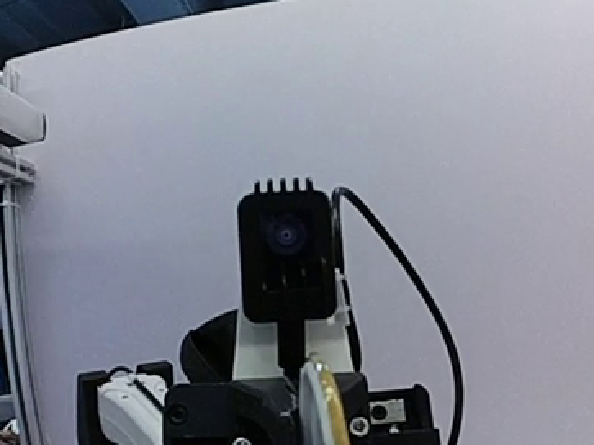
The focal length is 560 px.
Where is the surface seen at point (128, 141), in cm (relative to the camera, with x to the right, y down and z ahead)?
(-23.5, -11.4, 76.1)

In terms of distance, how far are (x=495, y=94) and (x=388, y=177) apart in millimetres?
195

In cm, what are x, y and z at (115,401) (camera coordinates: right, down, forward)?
(-15.5, 14.9, 44.3)

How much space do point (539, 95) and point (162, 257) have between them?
1.856 ft

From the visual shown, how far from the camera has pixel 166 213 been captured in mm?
744

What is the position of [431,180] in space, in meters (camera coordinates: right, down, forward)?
(0.176, -0.056, 0.729)

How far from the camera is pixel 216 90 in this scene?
0.76 metres

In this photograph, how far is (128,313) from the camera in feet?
2.39

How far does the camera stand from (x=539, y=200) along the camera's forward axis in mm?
717

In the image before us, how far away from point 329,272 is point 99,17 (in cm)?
386.3

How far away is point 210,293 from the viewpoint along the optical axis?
2.380 feet

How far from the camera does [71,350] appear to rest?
728 mm

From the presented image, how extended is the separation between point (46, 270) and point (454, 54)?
64.7 cm

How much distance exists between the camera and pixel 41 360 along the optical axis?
0.73m

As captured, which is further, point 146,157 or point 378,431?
point 146,157

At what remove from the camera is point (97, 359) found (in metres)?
0.72

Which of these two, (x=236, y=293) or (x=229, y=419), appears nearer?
(x=229, y=419)

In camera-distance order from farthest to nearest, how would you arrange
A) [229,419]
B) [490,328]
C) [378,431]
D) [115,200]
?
[115,200] → [490,328] → [378,431] → [229,419]

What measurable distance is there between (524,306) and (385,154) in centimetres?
27.5

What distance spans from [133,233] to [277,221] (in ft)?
1.86

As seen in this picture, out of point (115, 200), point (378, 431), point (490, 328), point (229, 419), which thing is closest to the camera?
point (229, 419)

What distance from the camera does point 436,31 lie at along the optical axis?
0.75 meters

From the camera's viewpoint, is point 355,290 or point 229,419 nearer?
point 229,419
